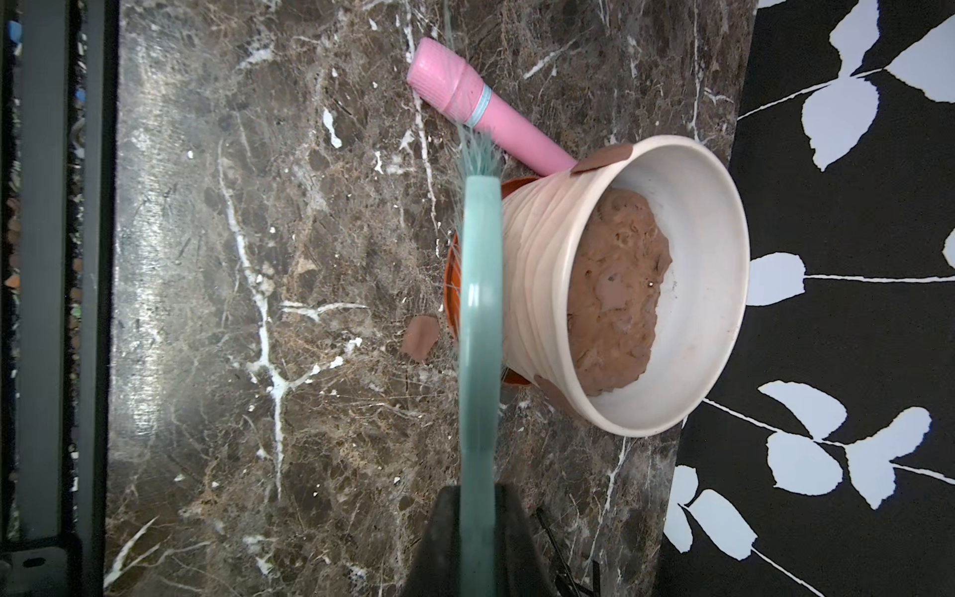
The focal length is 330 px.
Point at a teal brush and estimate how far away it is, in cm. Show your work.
Pixel: (475, 334)
Edge pixels: (458, 360), (502, 360)
Apparent span = 502 − 458 = 44 px
Physical span ≈ 1.0 cm
Distance = focal length × physical span ÷ apparent span = 330 × 1.0 ÷ 44 = 7.5 cm
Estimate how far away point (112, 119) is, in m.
0.235
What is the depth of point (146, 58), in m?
0.237
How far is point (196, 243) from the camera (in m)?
0.262
